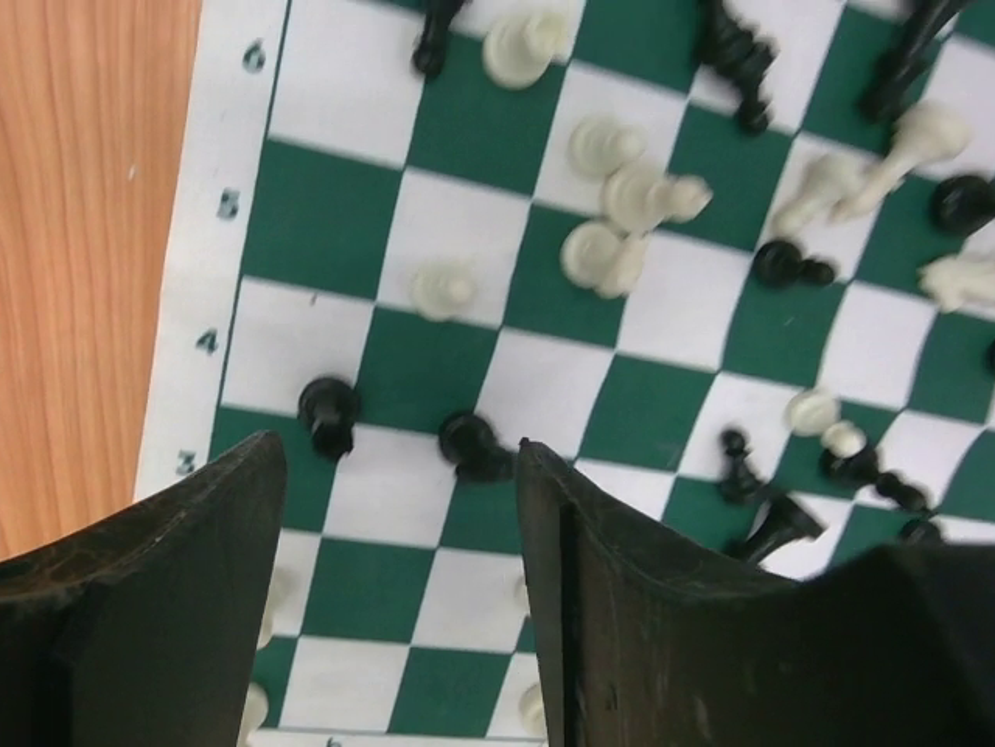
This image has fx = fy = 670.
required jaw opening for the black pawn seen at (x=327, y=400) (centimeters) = 1.6
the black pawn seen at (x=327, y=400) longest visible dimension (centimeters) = 2.3
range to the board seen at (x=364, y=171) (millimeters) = 176
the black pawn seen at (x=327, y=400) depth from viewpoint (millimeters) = 189
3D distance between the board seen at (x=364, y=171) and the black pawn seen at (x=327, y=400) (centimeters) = 6.3
